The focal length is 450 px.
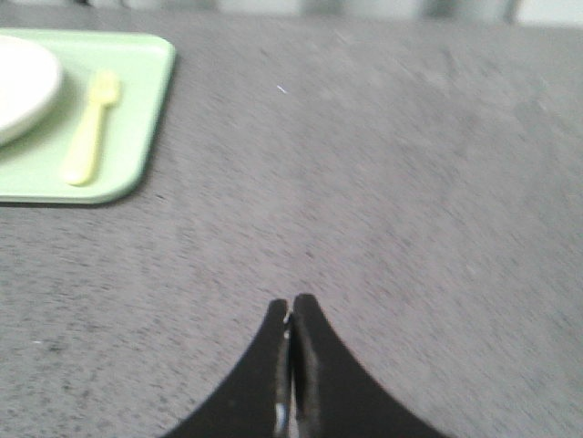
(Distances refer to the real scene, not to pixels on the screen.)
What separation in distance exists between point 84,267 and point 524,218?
328mm

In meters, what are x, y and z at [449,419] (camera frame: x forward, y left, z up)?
(0.241, -0.086, -0.112)

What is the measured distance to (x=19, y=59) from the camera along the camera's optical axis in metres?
0.473

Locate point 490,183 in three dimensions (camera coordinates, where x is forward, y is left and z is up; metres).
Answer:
(0.386, -0.172, 0.021)

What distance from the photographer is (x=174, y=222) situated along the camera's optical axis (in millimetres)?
331

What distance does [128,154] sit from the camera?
37.7cm

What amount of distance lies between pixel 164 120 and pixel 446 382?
32.2 centimetres

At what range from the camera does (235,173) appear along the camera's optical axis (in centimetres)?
37.5

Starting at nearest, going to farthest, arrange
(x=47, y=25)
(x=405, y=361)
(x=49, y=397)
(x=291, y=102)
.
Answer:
1. (x=49, y=397)
2. (x=405, y=361)
3. (x=291, y=102)
4. (x=47, y=25)

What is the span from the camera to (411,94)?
1.593 ft

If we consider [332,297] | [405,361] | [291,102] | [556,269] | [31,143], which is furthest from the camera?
[291,102]

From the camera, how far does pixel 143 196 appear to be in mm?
349

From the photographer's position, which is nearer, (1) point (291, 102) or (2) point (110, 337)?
(2) point (110, 337)

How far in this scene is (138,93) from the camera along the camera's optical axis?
0.448 meters

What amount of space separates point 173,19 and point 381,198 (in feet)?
1.295

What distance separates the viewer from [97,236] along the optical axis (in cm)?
31.7

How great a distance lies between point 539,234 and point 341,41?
34.6 centimetres

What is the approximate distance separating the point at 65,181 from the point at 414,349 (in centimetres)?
28.3

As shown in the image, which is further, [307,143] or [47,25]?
[47,25]

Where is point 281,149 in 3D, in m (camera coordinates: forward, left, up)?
(0.403, 0.006, 0.053)

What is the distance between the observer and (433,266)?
316mm

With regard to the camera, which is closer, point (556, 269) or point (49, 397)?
point (49, 397)

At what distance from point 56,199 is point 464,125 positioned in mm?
372
